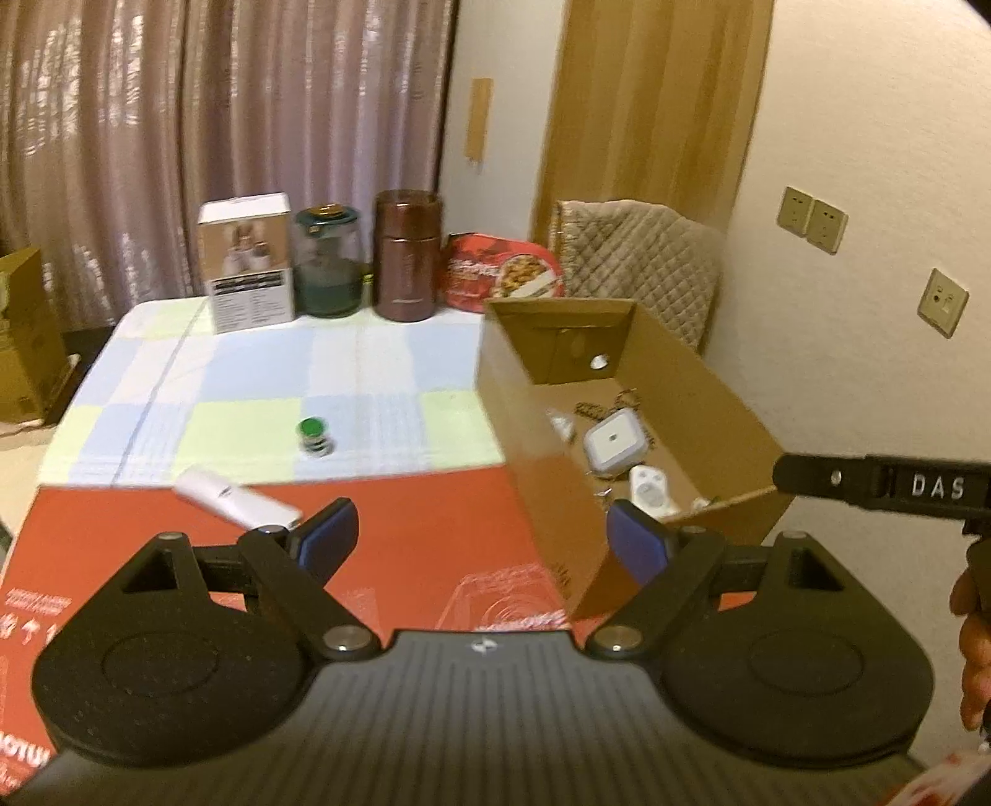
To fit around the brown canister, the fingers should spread 10.2 cm.
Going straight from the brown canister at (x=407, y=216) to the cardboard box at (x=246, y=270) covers 25.2 cm.
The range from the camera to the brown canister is 63.4 cm.
